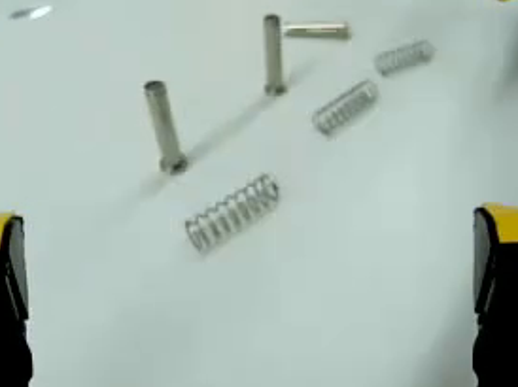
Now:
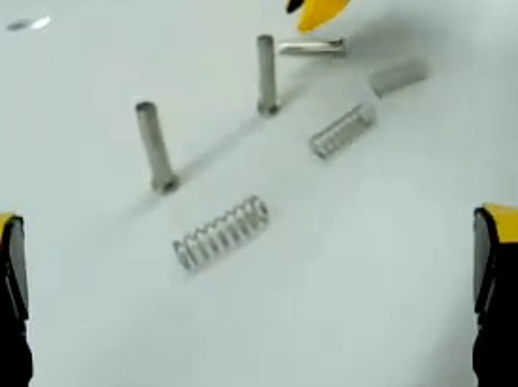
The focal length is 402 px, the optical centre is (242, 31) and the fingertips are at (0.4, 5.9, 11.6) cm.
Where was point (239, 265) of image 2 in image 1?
[248, 245]
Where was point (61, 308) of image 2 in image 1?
[67, 292]
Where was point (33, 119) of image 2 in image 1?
[37, 106]
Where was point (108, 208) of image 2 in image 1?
[116, 191]
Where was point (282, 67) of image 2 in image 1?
[288, 47]
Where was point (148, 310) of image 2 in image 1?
[158, 292]
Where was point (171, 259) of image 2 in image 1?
[181, 239]
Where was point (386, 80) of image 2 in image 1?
[390, 60]
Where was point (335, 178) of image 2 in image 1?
[340, 155]
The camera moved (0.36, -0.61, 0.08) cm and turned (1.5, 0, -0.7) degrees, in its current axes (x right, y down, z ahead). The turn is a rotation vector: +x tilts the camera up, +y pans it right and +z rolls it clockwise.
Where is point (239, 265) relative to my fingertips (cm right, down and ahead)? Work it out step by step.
Same point in image 1: (248, 245)
Lens distortion: too large to triangulate
Estimated depth ≈ 17.0 cm
Right of the camera ≈ -0.1 cm
Down from the camera ≈ 11.3 cm
From the fingertips = (right, down, depth) − fingertips = (-0.1, 11.3, 17.0) − (0.4, 5.9, 11.6) = (-0.5, 5.4, 5.4) cm
Between the fingers? no
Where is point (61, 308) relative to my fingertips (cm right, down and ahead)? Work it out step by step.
Same point in image 1: (67, 292)
Lens distortion: too large to triangulate
Estimated depth ≈ 14.2 cm
Right of the camera ≈ -8.5 cm
Down from the camera ≈ 13.1 cm
From the fingertips = (right, down, depth) − fingertips = (-8.5, 13.1, 14.2) − (0.4, 5.9, 11.6) = (-8.9, 7.2, 2.6) cm
Between the fingers? no
